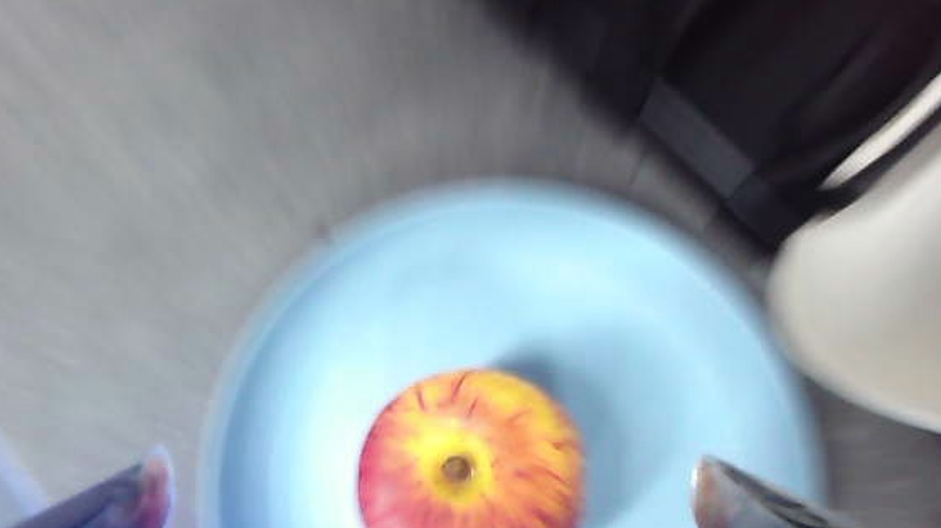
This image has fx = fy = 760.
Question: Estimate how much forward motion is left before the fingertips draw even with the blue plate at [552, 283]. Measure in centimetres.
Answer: 14.4

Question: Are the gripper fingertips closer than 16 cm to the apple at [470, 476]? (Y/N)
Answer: Y

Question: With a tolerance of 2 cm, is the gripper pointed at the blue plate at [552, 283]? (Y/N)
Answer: N

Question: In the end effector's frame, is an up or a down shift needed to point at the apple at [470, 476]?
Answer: down

